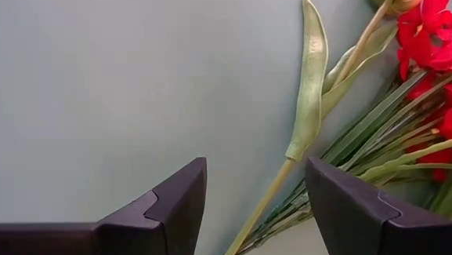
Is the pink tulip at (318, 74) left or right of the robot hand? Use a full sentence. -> With respect to the fingers, the pink tulip at (318, 74) is located on the right.
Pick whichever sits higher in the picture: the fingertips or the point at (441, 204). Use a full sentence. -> The fingertips are higher in the picture.
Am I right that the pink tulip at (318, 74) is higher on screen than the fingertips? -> Yes.
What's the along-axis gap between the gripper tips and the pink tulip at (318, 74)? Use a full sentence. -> The axial distance from the jaws to the pink tulip at (318, 74) is 2 in.
